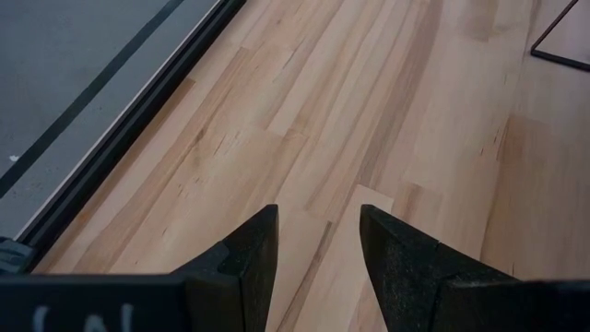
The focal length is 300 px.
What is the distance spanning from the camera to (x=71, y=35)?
5.218 feet

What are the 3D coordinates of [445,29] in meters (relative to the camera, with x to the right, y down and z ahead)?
(0.208, -0.196, 0.414)

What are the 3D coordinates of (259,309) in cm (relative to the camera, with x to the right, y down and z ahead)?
(-0.9, 3.5, 7.3)

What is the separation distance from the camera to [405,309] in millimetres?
74

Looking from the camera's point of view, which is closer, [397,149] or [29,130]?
[397,149]

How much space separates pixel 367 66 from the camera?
0.39 metres

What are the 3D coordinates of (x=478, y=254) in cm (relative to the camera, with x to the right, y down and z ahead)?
(17.8, 8.4, 28.9)

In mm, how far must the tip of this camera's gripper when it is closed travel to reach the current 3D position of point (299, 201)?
205

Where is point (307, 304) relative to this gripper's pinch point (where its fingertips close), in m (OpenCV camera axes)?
(-0.001, 0.106, 0.164)

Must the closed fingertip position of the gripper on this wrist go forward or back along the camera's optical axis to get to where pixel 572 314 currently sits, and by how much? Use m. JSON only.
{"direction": "back", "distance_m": 0.073}

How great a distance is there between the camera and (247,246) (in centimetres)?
7.2

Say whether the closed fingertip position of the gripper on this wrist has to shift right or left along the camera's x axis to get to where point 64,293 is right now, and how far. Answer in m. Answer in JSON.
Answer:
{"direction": "left", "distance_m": 0.037}

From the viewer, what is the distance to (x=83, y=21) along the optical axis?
1.63m

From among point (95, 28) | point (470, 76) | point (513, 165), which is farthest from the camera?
point (95, 28)

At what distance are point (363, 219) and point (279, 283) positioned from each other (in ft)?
0.68

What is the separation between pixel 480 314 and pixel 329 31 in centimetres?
42.5

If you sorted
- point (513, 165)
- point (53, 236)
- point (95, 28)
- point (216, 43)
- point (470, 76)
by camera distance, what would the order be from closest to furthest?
1. point (53, 236)
2. point (513, 165)
3. point (470, 76)
4. point (216, 43)
5. point (95, 28)

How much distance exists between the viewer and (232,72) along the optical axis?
38.7cm

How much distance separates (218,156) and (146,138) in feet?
0.30

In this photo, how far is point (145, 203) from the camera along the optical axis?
0.32 m

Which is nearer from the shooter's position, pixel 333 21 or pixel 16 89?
pixel 333 21

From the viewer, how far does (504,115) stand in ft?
1.16

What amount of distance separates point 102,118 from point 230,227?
4.494ft

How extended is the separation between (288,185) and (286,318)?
12.9cm

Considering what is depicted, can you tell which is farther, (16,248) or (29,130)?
(29,130)

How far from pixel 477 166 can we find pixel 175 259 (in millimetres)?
333

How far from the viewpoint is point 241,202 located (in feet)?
1.03
